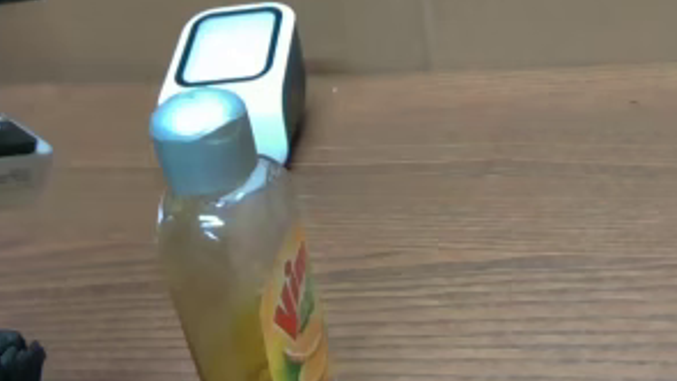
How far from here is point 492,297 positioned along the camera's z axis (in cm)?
38.2

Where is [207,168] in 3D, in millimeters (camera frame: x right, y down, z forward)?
(-40, -7, 242)

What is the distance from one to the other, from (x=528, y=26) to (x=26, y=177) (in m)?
0.426

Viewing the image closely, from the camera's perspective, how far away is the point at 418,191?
481 millimetres

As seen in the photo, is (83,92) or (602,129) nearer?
(602,129)

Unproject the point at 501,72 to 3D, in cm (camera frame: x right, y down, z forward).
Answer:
(13.9, -10.0, 61.6)

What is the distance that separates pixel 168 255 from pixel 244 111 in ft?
0.180

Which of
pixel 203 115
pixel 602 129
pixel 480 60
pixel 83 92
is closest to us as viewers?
pixel 203 115

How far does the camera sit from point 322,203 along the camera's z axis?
49.2 centimetres

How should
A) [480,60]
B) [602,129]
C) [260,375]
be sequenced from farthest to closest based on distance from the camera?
[480,60] > [602,129] > [260,375]

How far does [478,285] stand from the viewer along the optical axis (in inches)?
15.40

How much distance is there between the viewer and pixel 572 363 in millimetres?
335

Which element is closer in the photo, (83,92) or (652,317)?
(652,317)

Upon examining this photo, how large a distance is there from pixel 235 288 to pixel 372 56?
43.4 cm

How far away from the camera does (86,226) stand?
20.68 inches

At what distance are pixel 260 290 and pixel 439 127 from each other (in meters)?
0.320

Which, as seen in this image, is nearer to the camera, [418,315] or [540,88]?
[418,315]

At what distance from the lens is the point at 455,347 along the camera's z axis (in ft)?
1.177

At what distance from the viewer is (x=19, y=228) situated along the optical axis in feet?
1.770

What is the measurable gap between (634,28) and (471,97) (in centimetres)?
14.4

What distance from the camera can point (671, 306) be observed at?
0.349 m

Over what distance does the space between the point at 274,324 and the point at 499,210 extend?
220mm

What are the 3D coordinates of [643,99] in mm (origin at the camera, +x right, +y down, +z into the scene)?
(227, -66, 526)
